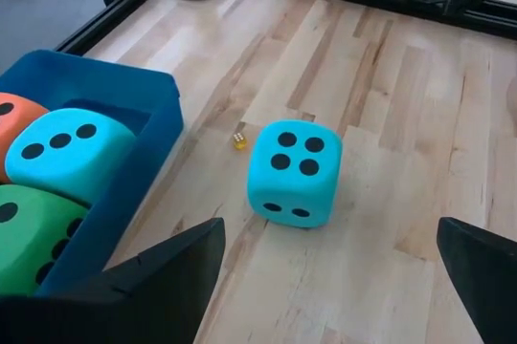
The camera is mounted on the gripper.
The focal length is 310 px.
Q: Distance-wise, which is closer to the fingertips: the orange die at (18,110) or the green die at (39,218)?
A: The green die.
Q: What distance lies between the blue tray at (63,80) and the tips of the gripper? Measure in centimeters. Roughly is fine. Write numbers in words.
A: Forty-four centimetres.
